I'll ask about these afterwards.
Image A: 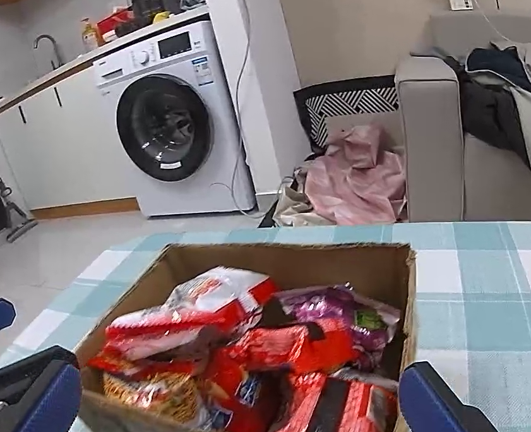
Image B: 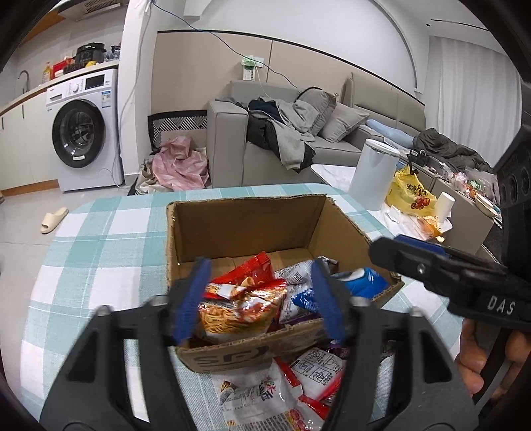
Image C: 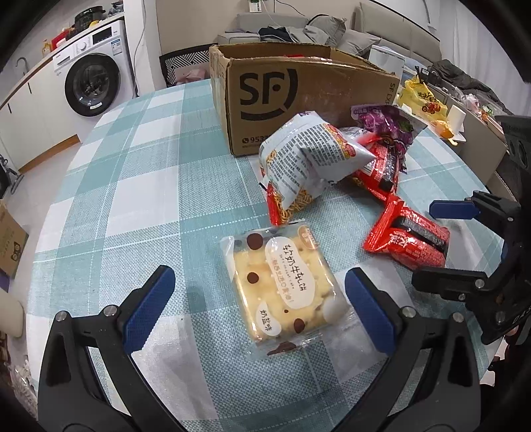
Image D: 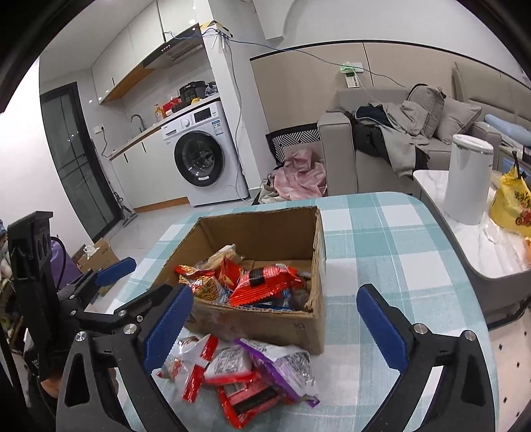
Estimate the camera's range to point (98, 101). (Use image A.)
1.99 m.
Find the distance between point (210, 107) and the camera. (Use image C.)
0.36 m.
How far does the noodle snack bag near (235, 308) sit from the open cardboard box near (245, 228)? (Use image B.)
0.15 m.
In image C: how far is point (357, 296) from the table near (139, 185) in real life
0.25 m.
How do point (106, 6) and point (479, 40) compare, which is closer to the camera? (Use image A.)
Point (479, 40).
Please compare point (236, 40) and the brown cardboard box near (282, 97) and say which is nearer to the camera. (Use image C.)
The brown cardboard box near (282, 97).
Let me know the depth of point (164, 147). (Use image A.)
2.04 m.
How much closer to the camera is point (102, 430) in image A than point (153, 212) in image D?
2.19 m.
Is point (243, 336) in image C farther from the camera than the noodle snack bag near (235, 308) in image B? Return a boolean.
False
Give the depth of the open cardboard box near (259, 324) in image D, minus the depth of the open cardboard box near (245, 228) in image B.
-0.12 m.
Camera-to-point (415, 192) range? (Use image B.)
0.81 m.
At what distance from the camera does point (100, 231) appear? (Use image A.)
2.19 m.
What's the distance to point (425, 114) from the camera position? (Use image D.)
0.99 m.
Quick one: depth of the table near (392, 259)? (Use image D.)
0.31 m.
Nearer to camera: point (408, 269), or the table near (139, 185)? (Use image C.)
Point (408, 269).
